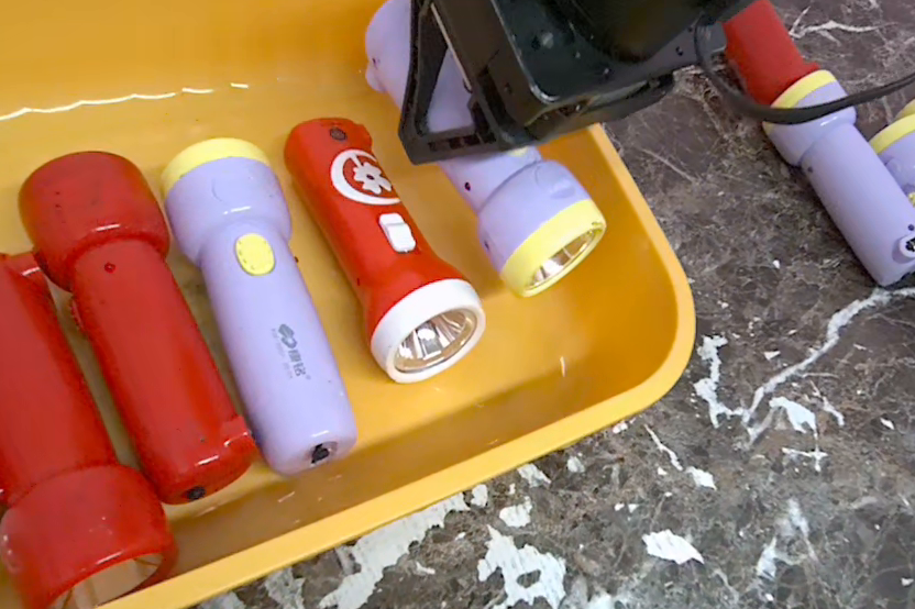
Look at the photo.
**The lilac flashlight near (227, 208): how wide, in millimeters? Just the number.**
34

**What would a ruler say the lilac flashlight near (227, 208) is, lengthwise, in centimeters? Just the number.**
12.3

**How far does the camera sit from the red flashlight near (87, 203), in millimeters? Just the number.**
260

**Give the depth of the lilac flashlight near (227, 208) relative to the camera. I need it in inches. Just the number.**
10.9

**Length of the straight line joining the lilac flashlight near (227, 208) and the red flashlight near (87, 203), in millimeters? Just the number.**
46

